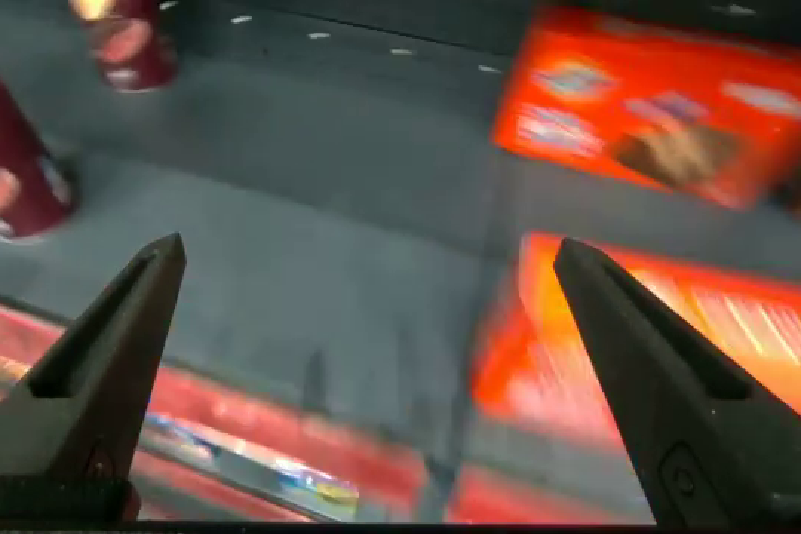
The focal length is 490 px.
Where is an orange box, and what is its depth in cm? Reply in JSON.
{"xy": [659, 106], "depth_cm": 34.4}
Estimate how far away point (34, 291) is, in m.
0.32
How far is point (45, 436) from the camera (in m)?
0.07
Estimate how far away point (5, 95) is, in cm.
28.9
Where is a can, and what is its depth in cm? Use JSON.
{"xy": [131, 51], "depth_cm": 41.4}
